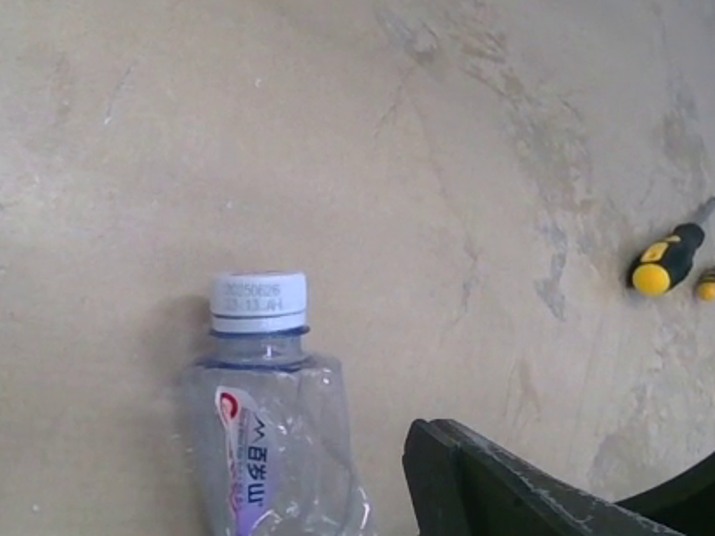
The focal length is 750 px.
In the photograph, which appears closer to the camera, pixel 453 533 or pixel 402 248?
pixel 453 533

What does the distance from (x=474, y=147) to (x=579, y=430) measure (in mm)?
171

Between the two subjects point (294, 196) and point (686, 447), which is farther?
point (686, 447)

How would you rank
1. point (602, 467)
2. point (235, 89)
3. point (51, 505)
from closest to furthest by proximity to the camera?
point (51, 505) → point (235, 89) → point (602, 467)

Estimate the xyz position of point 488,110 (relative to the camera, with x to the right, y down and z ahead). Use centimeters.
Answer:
(6.9, -8.5, 43.3)

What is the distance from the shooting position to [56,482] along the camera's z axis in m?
0.214

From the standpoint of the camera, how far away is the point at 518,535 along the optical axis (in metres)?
0.101

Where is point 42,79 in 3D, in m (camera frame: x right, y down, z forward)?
(-0.102, -0.062, 0.235)

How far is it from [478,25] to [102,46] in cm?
24.8

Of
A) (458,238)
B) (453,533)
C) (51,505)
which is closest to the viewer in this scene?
(453,533)

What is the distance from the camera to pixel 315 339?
30.5 centimetres

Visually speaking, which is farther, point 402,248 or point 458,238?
point 458,238

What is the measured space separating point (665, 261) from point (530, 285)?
4.82 inches

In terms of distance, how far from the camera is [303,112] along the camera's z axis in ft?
1.060

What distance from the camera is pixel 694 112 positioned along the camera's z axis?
66.4 centimetres

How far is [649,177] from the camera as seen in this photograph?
1.890ft

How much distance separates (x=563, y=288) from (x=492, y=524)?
14.34 inches

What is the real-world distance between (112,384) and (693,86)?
1.942 feet

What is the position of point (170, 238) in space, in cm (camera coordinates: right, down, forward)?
(-6.7, -1.1, 26.2)

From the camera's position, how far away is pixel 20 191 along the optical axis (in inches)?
8.74

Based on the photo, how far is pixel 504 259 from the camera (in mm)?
419

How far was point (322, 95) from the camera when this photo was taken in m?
0.335
